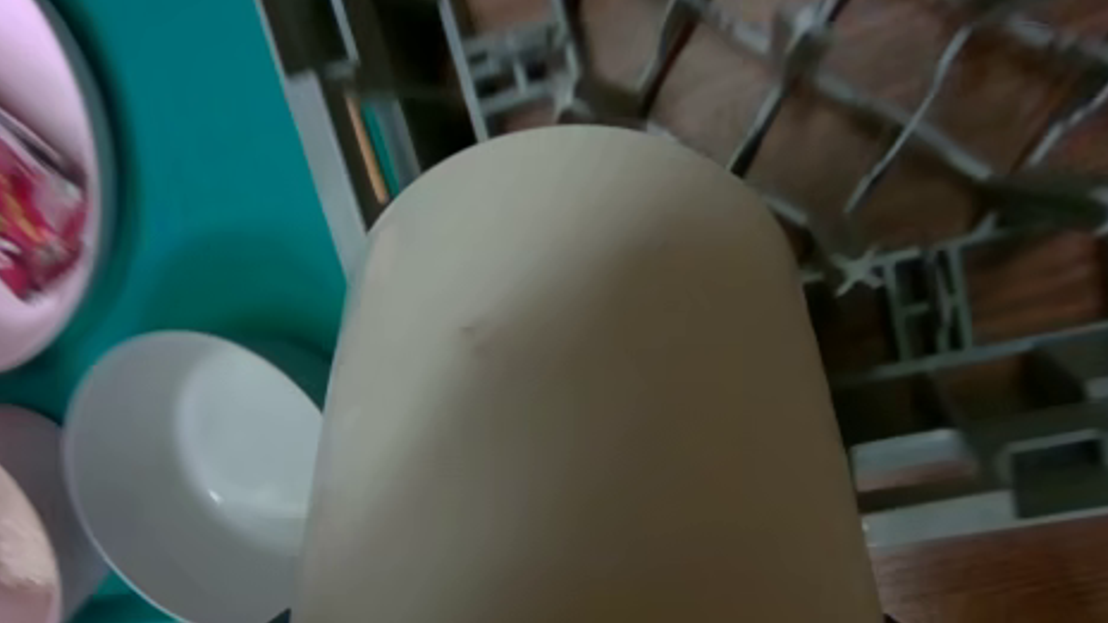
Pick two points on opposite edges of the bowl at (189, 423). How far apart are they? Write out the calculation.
Real size ≈ 10.6 cm
Edges: (162, 607), (209, 336)
Size in the image = √((209 - 162)² + (607 - 336)²) = 275 px
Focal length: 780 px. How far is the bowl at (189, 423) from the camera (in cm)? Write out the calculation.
Distance from the camera = focal length × real size / size in the image = 780 × 10.6 / 275 = 30.1 cm
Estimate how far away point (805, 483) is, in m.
0.078
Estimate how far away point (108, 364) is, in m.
0.292
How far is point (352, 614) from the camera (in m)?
0.070
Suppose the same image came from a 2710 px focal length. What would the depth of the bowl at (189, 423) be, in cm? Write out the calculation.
Distance from the camera = focal length × real size / size in the image = 2710 × 10.6 / 275 = 104.5 cm
